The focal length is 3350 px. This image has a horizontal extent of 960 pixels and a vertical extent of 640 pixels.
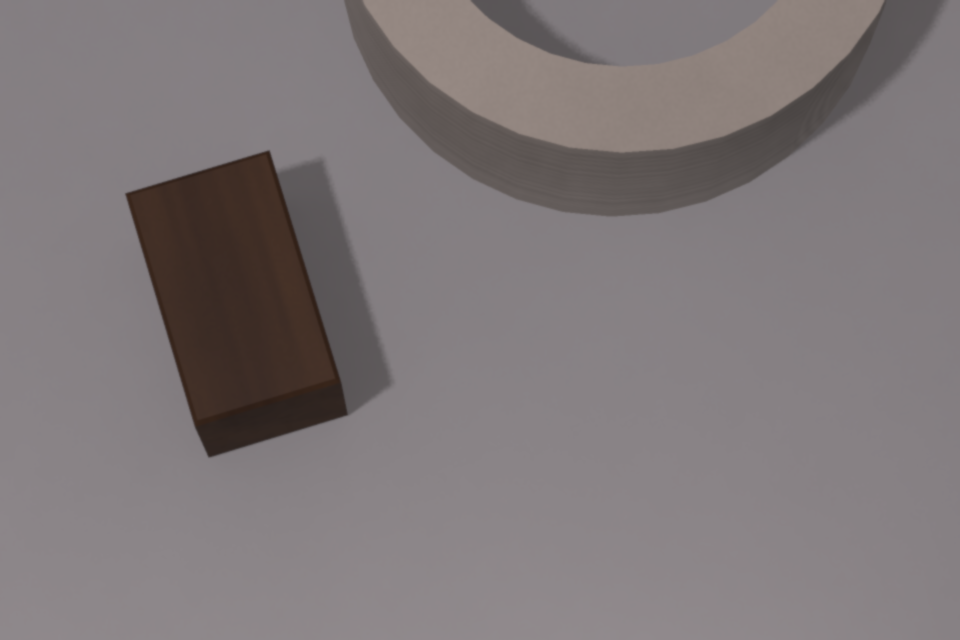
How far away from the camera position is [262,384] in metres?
0.611

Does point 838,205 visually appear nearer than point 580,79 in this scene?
No

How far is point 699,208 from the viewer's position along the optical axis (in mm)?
653

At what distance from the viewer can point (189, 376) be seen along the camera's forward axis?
611mm

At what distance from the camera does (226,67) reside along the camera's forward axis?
2.163ft

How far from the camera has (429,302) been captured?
0.649 meters

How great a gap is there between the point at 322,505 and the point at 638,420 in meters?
0.063

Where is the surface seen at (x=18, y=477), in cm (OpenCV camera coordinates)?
(-8.8, 3.0, 64.2)

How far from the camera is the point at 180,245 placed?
0.616m

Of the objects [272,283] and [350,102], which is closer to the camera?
[272,283]

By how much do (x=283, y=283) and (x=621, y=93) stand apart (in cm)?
7.1

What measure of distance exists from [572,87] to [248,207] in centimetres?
6.4

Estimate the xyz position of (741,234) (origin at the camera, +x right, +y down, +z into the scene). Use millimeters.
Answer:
(51, -17, 652)

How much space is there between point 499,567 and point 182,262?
3.36 inches

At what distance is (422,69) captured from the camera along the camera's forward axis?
609 mm

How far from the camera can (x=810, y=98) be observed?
2.024ft
